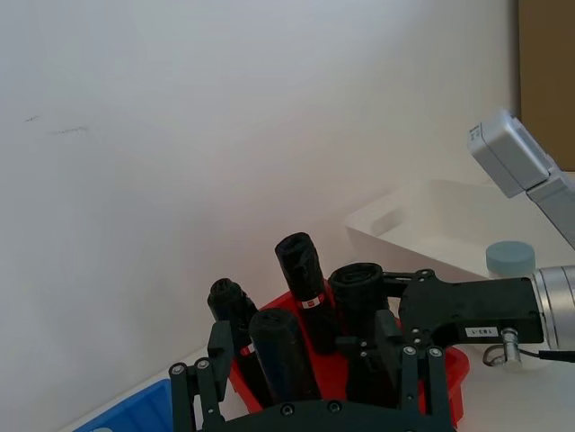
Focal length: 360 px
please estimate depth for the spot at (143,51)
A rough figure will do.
435mm
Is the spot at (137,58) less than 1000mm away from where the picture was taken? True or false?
true
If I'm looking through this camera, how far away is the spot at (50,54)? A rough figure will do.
391mm
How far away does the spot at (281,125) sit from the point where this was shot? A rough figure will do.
542mm
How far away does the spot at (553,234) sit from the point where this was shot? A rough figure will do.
454mm
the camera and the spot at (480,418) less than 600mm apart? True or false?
true
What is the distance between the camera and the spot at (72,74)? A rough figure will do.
404mm
